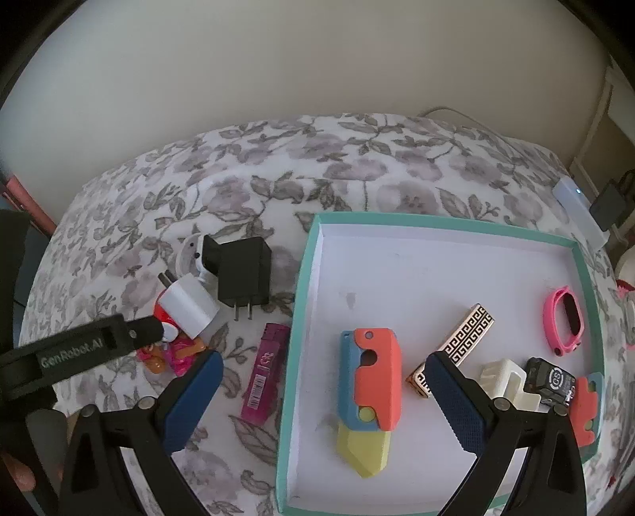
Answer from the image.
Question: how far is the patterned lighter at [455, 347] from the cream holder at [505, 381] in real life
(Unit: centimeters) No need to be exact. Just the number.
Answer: 5

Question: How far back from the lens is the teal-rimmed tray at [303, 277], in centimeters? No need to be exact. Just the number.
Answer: 18

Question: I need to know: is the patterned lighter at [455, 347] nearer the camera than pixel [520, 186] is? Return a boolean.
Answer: True

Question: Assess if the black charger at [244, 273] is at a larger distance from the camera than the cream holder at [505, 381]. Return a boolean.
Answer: True

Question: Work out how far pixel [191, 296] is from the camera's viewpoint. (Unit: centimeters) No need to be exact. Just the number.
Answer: 17

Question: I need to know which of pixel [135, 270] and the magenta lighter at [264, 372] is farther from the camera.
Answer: pixel [135, 270]

